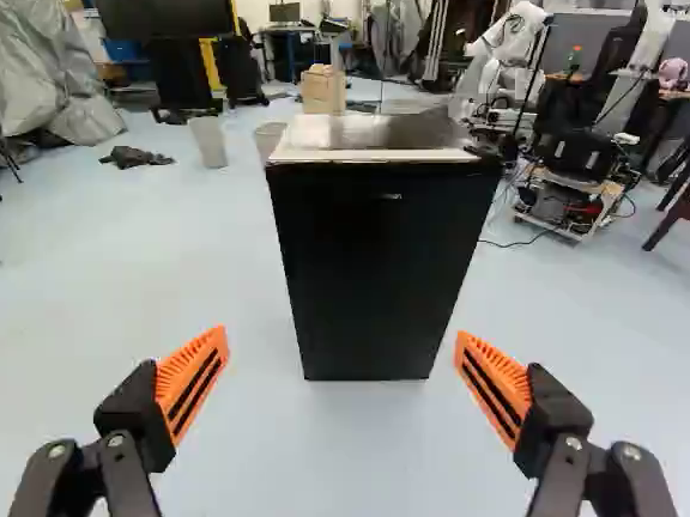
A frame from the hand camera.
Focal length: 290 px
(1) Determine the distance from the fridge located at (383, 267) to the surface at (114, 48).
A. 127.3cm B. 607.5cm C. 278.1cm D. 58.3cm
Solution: B.
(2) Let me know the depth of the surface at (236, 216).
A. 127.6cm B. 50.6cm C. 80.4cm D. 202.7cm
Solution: D.
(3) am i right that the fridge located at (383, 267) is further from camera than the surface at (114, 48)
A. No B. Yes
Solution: A.
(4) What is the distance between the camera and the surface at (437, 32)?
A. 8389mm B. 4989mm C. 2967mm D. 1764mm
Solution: B.
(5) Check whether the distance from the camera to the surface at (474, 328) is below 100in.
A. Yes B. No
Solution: A.
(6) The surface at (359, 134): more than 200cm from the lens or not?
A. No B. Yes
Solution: A.
